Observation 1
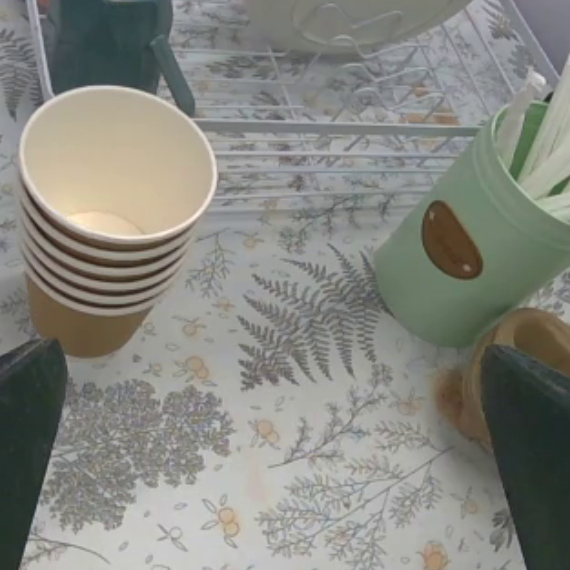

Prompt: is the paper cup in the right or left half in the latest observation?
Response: Left

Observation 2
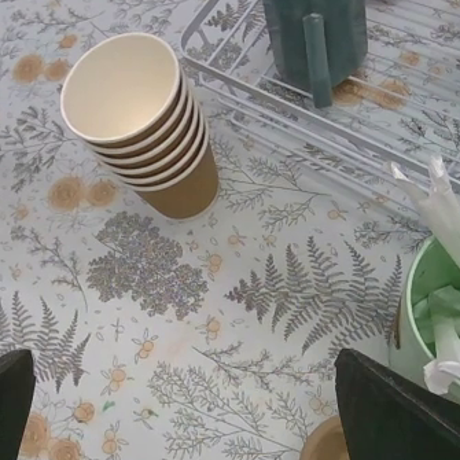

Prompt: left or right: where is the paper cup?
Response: Left

